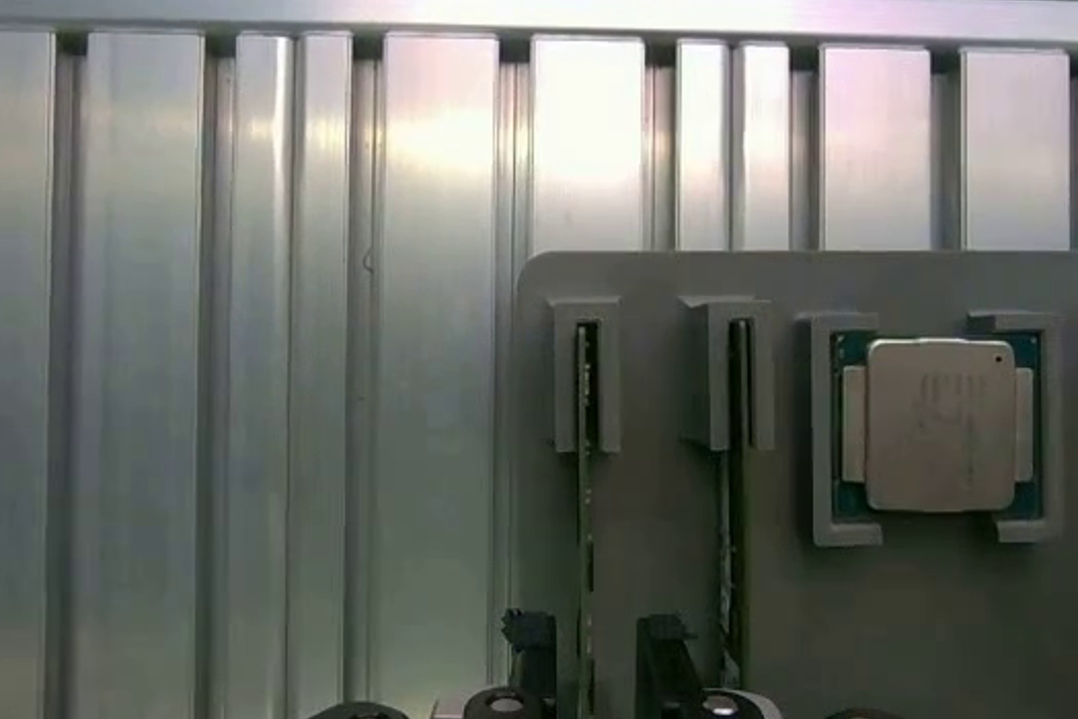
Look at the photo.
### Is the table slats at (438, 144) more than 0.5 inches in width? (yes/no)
yes

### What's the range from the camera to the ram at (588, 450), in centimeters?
19.4 centimeters

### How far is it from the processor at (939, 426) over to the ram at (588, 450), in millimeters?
88 millimeters

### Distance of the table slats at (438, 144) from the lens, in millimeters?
219 millimeters

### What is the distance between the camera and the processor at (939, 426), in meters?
0.200 meters

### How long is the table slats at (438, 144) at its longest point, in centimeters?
17.8 centimeters

